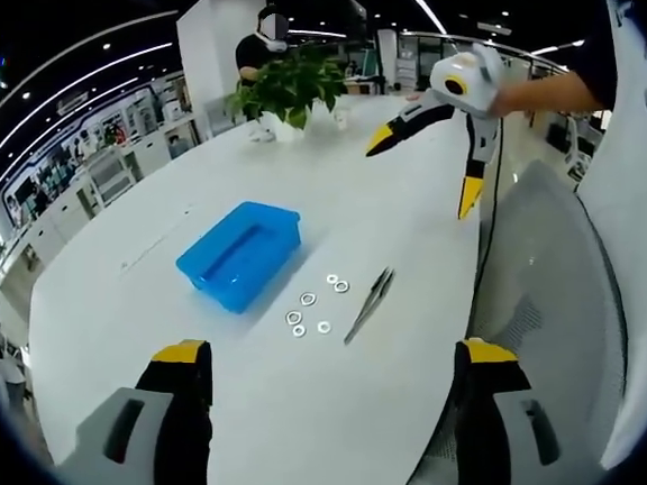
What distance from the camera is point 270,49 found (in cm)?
110.1

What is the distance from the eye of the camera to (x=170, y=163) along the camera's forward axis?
874 mm

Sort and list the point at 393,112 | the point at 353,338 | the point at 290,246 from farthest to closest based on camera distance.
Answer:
1. the point at 393,112
2. the point at 290,246
3. the point at 353,338

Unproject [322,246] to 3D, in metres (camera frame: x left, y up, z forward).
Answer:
(0.001, -0.006, 0.369)

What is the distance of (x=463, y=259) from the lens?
1.024 ft

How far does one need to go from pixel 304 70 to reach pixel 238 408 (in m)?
0.802

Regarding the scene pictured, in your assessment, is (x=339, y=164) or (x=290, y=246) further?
(x=339, y=164)

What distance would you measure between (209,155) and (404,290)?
2.877ft

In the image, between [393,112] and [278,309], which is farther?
[393,112]

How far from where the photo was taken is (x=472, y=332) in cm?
25.2

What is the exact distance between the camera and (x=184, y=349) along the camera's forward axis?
0.086m

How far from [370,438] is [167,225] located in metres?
0.565

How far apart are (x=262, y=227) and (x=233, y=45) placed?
10.803 feet

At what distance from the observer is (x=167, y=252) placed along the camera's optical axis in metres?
0.399

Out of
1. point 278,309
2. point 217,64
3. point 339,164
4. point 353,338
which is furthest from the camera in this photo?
point 217,64

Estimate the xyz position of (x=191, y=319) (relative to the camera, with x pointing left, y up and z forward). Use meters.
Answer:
(0.186, -0.108, 0.283)

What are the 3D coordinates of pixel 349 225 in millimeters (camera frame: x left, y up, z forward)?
(-45, 30, 401)

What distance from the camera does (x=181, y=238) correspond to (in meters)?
0.429

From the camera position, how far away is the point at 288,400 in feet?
0.662

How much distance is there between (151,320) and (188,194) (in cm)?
40.7

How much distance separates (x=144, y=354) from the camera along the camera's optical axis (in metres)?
0.236

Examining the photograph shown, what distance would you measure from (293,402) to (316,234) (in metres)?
0.262

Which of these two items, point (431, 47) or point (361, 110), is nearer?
point (361, 110)
